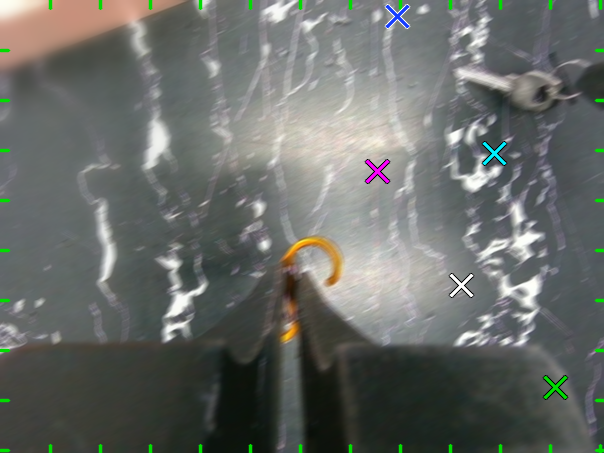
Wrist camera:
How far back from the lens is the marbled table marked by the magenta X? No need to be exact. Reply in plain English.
22 centimetres or so.

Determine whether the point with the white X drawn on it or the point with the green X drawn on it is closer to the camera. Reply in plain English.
Should be the point with the green X drawn on it.

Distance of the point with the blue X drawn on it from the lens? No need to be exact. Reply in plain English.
Looks like 21 centimetres.

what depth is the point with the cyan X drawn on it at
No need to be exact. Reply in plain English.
The camera is 22 centimetres from the point with the cyan X drawn on it.

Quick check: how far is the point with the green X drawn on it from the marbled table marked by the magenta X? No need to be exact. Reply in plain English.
They're about 20 centimetres apart.

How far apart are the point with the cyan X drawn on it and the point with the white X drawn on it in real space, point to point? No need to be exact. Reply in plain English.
Approximately 8 centimetres.

